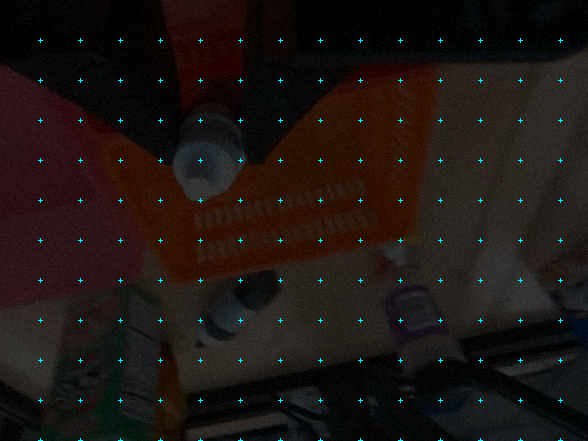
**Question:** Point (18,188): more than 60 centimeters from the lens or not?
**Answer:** No.

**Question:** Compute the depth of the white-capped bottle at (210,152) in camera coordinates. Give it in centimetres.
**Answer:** Roughly 9.2 centimeters.

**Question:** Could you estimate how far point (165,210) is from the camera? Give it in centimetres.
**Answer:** Depth: 23.3 centimeters.

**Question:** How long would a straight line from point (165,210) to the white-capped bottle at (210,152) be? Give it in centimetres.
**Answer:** Around 15.2 centimeters.

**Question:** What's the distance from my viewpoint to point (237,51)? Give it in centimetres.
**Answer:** Around 19.1 centimeters.

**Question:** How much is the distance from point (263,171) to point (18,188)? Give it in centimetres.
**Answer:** About 15.6 centimeters, straight-line.

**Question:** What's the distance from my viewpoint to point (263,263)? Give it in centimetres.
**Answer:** Its depth is about 25.5 centimeters.

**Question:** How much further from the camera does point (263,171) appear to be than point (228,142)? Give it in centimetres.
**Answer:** Roughly 17.5 centimeters farther from the camera.

